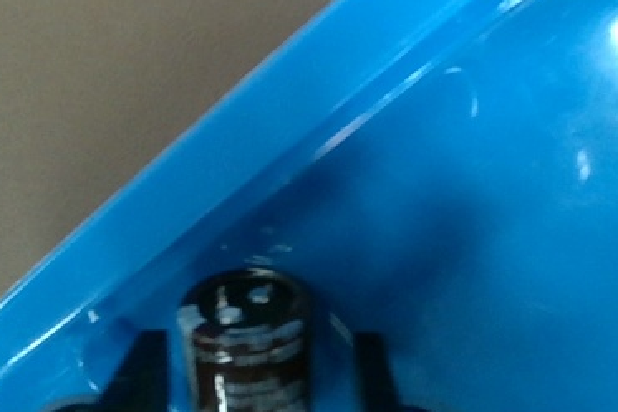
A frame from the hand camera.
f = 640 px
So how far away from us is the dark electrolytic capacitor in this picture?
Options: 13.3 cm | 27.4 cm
13.3 cm

